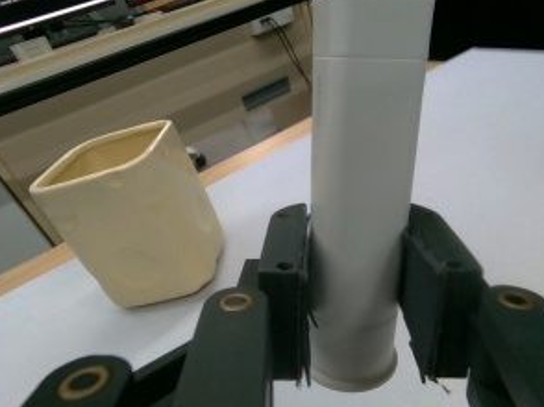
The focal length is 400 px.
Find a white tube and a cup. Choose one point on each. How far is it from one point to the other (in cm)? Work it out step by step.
White tube: at (372, 26), depth ≈ 7.5 cm
Cup: at (121, 198), depth ≈ 23.7 cm
Offset across the image ≈ 12.7 cm
Depth offset = 23.7 - 7.5 = 16.2 cm
Total distance = √(offset across the image² + depth offset²) = √(12.7² + 16.2²) = 20.6 cm
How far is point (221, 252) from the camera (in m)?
0.33
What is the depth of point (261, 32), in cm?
143.5
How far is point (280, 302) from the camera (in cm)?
7.8
